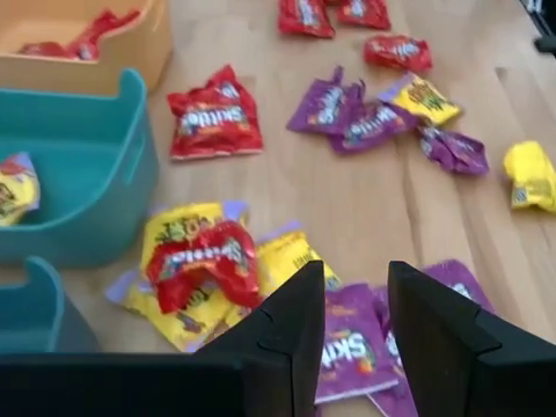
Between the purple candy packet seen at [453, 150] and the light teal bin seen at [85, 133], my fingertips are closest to the purple candy packet.
